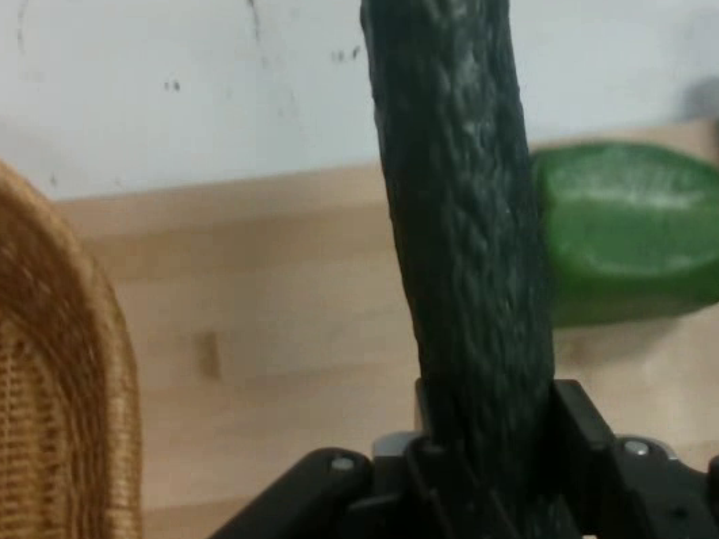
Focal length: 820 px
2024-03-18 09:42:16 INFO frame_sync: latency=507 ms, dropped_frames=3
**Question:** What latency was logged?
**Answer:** The logged latency was 507 ms.

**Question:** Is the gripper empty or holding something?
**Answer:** holding something

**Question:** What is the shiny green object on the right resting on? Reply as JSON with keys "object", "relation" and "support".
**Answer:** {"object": "shiny green object", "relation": "on", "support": "wooden surface"}

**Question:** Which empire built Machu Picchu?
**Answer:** Machu Picchu was built by the Inca Empire.

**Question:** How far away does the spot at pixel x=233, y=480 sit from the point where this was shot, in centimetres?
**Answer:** ~31.5 cm

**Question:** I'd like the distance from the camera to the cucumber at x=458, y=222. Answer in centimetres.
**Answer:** ~15.6 cm

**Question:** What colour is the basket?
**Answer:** golden brown

